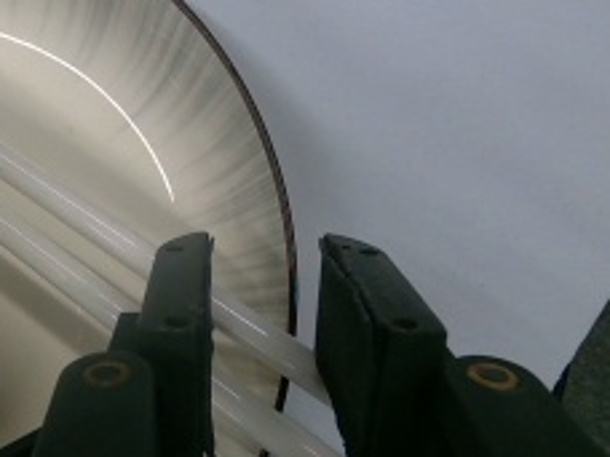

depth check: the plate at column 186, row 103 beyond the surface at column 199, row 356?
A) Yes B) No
A) Yes
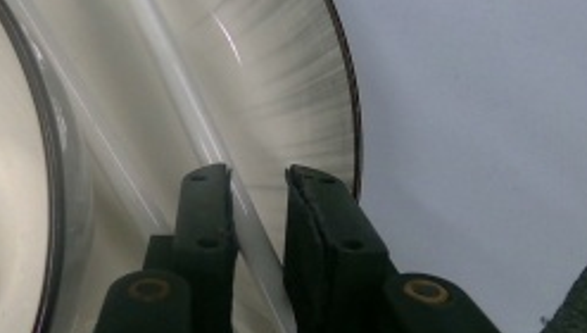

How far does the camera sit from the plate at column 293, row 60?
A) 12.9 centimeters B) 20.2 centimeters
A) 12.9 centimeters
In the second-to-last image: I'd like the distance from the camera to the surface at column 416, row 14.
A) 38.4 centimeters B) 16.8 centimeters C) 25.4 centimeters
B) 16.8 centimeters
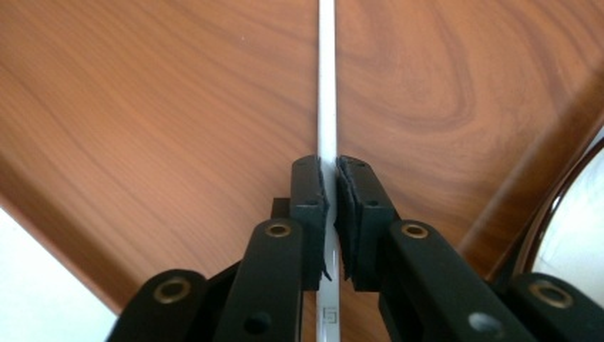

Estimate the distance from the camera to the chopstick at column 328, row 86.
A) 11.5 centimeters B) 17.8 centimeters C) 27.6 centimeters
A) 11.5 centimeters
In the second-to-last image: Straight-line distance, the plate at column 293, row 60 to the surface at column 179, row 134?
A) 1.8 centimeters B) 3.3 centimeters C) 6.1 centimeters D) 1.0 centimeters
B) 3.3 centimeters
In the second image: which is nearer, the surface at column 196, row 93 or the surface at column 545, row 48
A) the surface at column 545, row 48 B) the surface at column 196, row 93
B) the surface at column 196, row 93
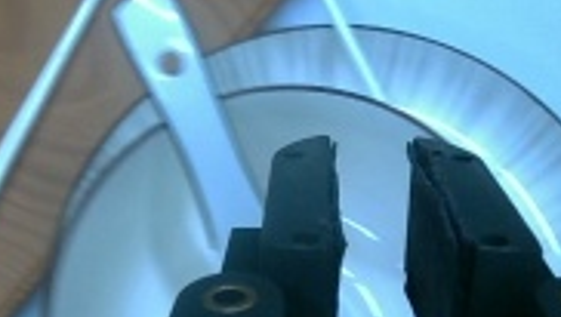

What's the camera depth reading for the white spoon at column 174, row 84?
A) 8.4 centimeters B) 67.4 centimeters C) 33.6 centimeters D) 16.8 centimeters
D) 16.8 centimeters
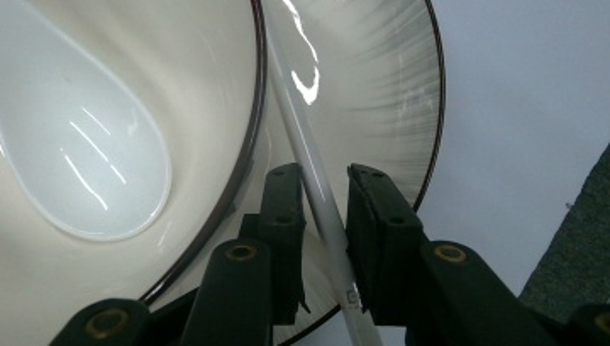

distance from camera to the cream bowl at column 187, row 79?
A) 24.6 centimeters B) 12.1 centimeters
B) 12.1 centimeters
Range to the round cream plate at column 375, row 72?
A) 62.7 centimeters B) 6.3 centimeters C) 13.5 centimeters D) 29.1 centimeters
C) 13.5 centimeters
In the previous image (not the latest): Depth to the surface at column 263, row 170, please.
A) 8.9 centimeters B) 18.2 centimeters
B) 18.2 centimeters
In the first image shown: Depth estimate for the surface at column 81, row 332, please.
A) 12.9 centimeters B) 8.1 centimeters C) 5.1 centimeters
A) 12.9 centimeters
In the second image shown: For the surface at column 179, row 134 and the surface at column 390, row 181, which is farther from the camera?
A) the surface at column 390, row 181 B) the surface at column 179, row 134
A) the surface at column 390, row 181
